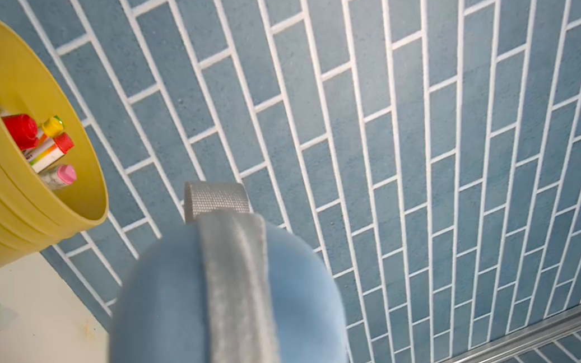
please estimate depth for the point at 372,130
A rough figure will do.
It's 51 centimetres away.
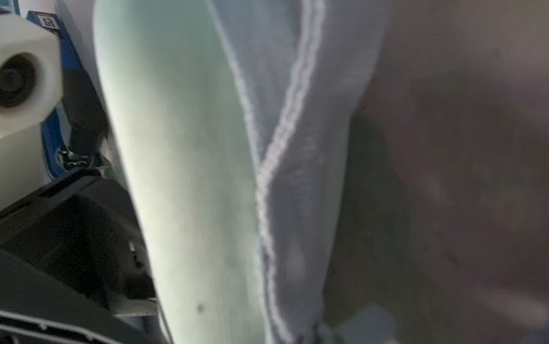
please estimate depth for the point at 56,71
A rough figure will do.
It's 13 centimetres away.
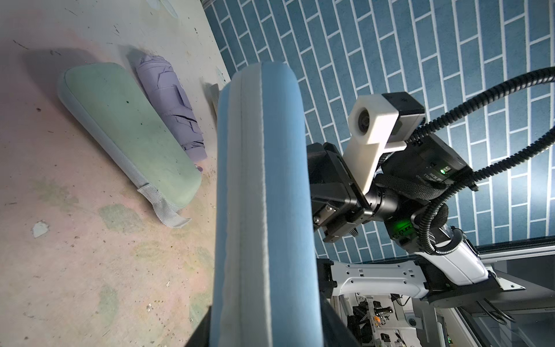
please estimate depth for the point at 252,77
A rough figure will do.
It's 8 centimetres away.
